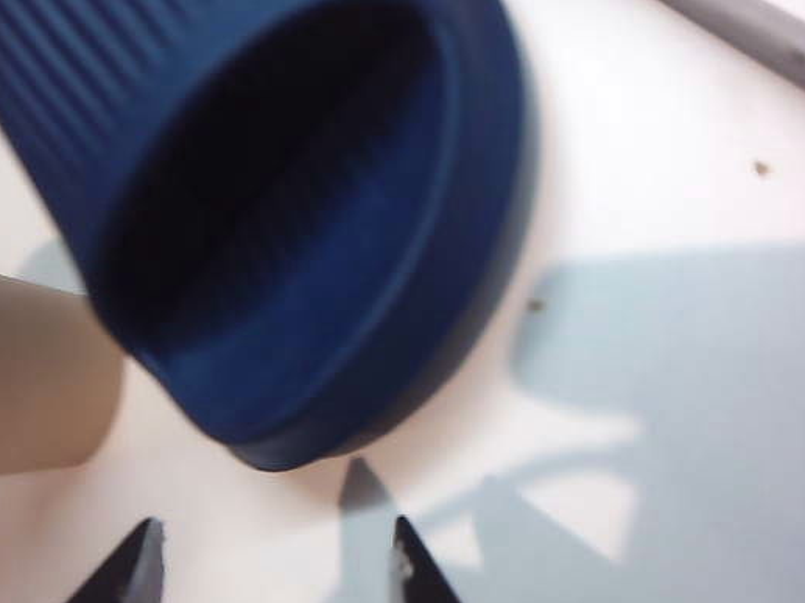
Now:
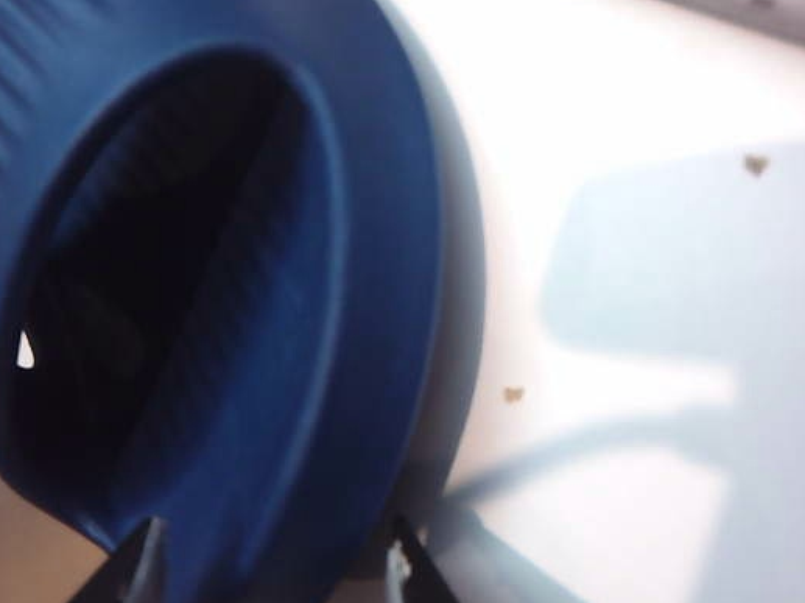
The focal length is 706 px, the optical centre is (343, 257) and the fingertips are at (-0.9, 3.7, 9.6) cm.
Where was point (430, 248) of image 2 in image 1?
[509, 186]
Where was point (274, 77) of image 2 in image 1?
[412, 22]
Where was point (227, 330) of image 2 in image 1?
[301, 220]
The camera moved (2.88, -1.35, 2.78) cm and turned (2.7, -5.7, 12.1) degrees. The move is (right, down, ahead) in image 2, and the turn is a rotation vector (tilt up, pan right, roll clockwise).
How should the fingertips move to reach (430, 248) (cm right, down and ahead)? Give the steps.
Same point in image 1: (509, 186)
Lens distortion: small
With the camera's turn undone = (509, 186) rotated by (-2.7, 5.7, -12.1) degrees = (568, 176)
Shift in x = 568 - 430 = 138 px
Pixels from centre = 568 - 343 = 225 px
Depth = (focal length * move right - pixels from centre * move ahead) / shift = (706 * 2.88 - 225 * 2.78) / 138 = (2033.28 - 625.5) / 138 = 1407.78 / 138 = 10.2 cm
Right of the camera = (x - centre x) * depth / focal length = (430 - 343) * 10.2 / 706 = 1.3 cm
Down from the camera = (y - centre y) * depth / focal length = (248 - 257) * 10.2 / 706 = -0.1 cm
From the fingertips = (right, down, depth) - fingertips = (1.3, -0.1, 10.2) - (-0.9, 3.7, 9.6) = (2.2, -3.8, 0.6) cm
Would the fingertips close on that exact spot? no
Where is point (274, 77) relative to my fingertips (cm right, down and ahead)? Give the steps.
Same point in image 1: (412, 22)
Lens distortion: small
With the camera's turn undone = (412, 22) rotated by (-2.7, 5.7, -12.1) degrees = (434, 39)
Shift in x = 434 - 274 = 160 px
Pixels from centre = 434 - 343 = 91 px
Depth = (focal length * move right - pixels from centre * move ahead) / shift = (706 * 2.88 - 91 * 2.78) / 160 = (2033.28 - 252.98) / 160 = 1780.3 / 160 = 11.1 cm
Right of the camera = (x - centre x) * depth / focal length = (274 - 343) * 11.1 / 706 = -1.1 cm
Down from the camera = (y - centre y) * depth / focal length = (77 - 257) * 11.1 / 706 = -2.8 cm
From the fingertips = (right, down, depth) - fingertips = (-1.1, -2.8, 11.1) - (-0.9, 3.7, 9.6) = (-0.2, -6.5, 1.5) cm
Would the fingertips close on that exact spot? no
